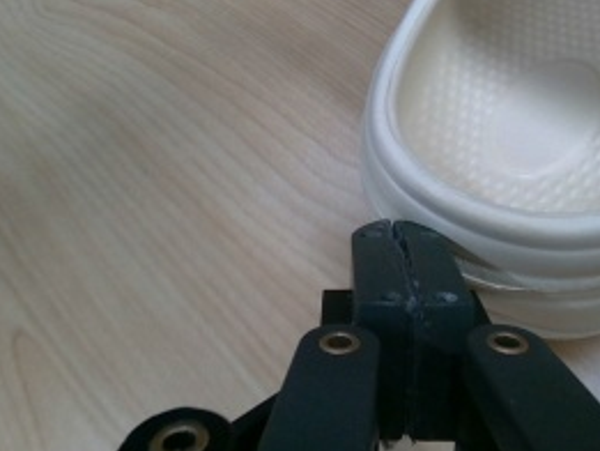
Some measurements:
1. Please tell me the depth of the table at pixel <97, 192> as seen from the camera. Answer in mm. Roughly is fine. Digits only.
214
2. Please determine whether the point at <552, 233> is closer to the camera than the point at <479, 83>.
yes
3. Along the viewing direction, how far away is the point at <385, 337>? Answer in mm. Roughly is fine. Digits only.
79
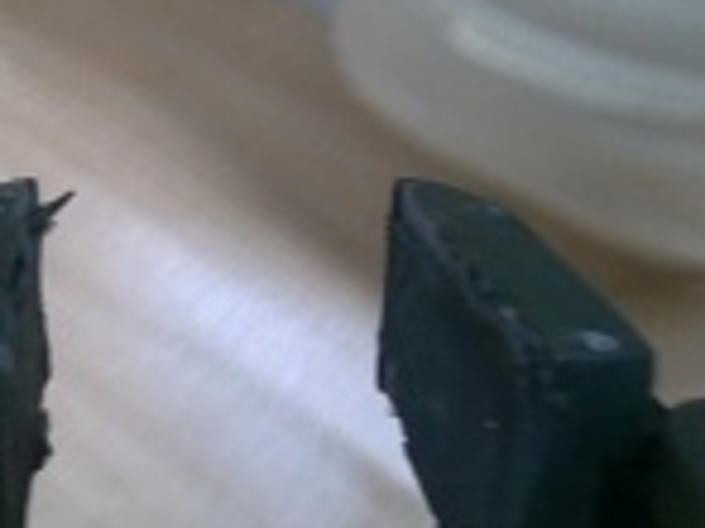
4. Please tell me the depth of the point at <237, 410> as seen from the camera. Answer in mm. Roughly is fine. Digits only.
151
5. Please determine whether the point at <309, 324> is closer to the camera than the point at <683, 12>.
no
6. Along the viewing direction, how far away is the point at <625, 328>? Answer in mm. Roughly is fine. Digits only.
80
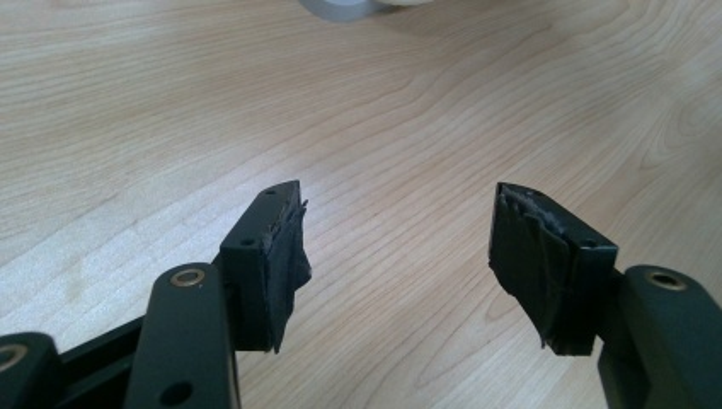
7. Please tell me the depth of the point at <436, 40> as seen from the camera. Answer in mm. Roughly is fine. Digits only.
238
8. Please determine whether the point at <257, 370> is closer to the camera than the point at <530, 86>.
yes
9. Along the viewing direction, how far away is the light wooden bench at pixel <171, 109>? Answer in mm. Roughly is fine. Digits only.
162
